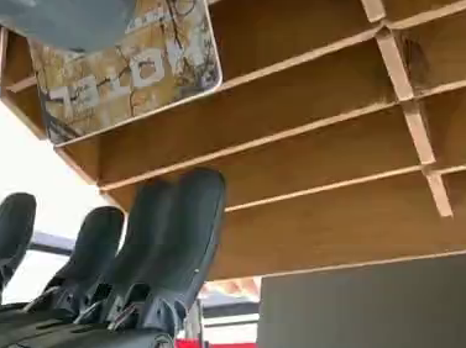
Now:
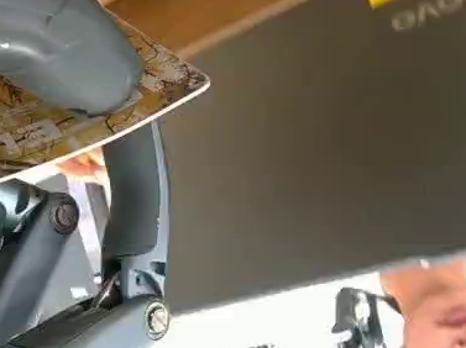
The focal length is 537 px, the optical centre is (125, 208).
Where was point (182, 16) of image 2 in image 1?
[335, 238]
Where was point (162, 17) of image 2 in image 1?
[313, 232]
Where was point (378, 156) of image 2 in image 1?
out of view
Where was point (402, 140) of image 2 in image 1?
out of view
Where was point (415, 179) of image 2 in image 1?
out of view
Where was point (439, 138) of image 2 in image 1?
out of view
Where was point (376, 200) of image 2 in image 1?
out of view
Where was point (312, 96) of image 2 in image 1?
[459, 303]
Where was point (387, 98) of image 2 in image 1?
out of view
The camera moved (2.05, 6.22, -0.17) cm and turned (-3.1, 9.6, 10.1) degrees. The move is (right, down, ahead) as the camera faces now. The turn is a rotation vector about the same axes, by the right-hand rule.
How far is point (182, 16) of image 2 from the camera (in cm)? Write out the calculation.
Same point in image 1: (335, 238)
Lens distortion: small
Without the rotation = (335, 238) rotated by (3.1, -9.6, -10.1) degrees = (237, 180)
Disparity in y = 180 - 16 = 164 px
Pixels from centre = 180 - 208 = -28 px
Depth = (focal length * move down - pixels from centre * move ahead) / disparity = (537 * 6.22 - (-28) * (-0.17)) / 164 = (3340.14 - 4.76) / 164 = 3335.38 / 164 = 20.3 cm
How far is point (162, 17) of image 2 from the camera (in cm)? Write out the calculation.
Same point in image 1: (313, 232)
Lens distortion: small
Without the rotation = (313, 232) rotated by (3.1, -9.6, -10.1) degrees = (216, 178)
Disparity in y = 178 - 17 = 161 px
Pixels from centre = 178 - 208 = -30 px
Depth = (focal length * move down - pixels from centre * move ahead) / disparity = (537 * 6.22 - (-30) * (-0.17)) / 161 = (3340.14 - 5.1) / 161 = 3335.04 / 161 = 20.7 cm
